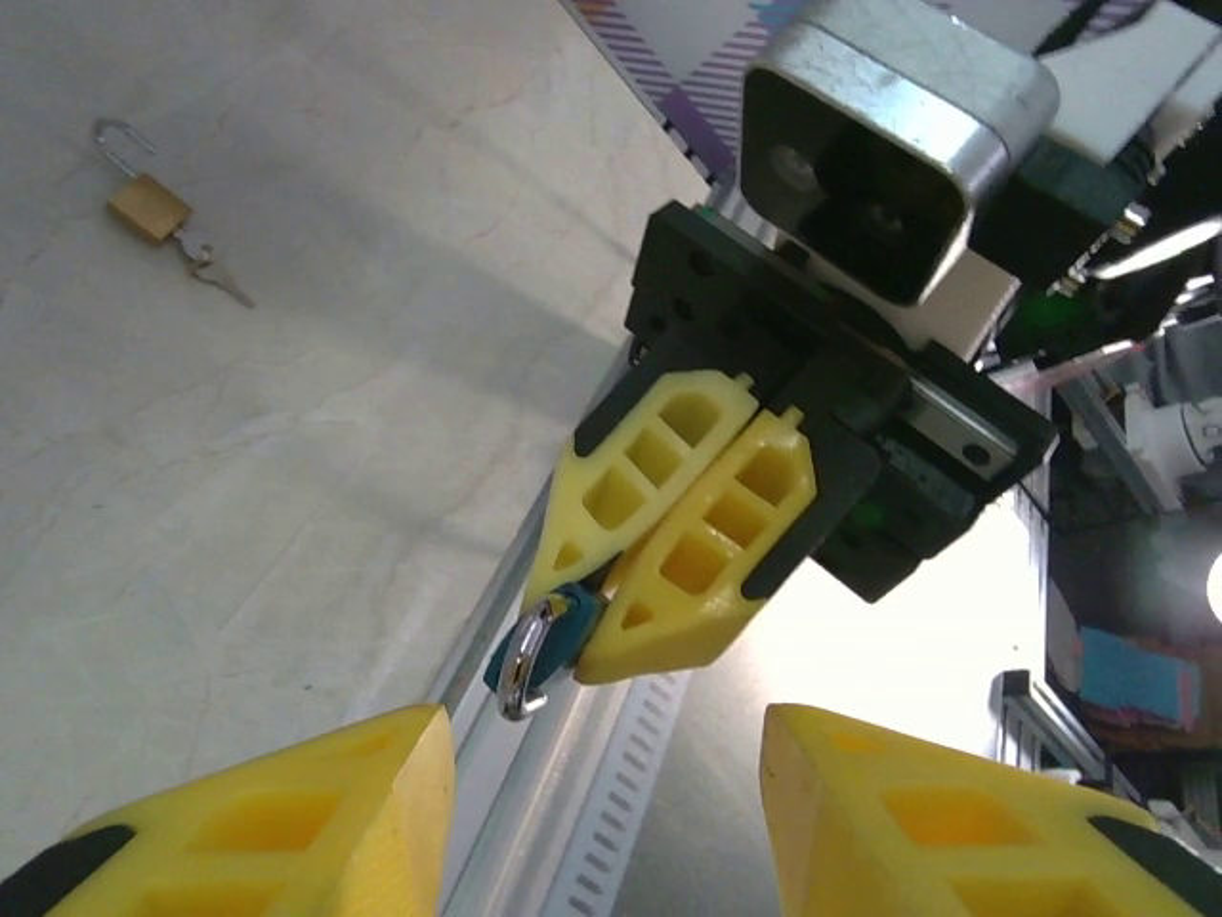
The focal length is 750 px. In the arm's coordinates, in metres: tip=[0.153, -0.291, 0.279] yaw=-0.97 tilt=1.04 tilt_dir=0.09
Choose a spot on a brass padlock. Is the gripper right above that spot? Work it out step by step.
Brass padlock: at (146, 205)
Where the gripper would land: (160, 765)
Error right in the image ≈ -0.054 m
Error up in the image ≈ 0.224 m
Image right, in the arm's axes = (cos(yaw), sin(yaw)) = (cos(-0.97), sin(-0.97)) = (0.565, -0.825)
Image up, in the arm's axes = (-sin(yaw), cos(yaw)) = (0.825, 0.565)
Move = error right * image right + error up * image up = -0.054 * (0.565, -0.825) + 0.224 * (0.825, 0.565) = (0.154, 0.171) m
Target = tip + move = (0.153, -0.291) + (0.154, 0.171) = (0.307, -0.120) m
Distance to move = sqrt(0.154^2 + 0.171^2) = 0.230 m
Lined up (within 0.02 m)? 0.230 >= 0.02, so no
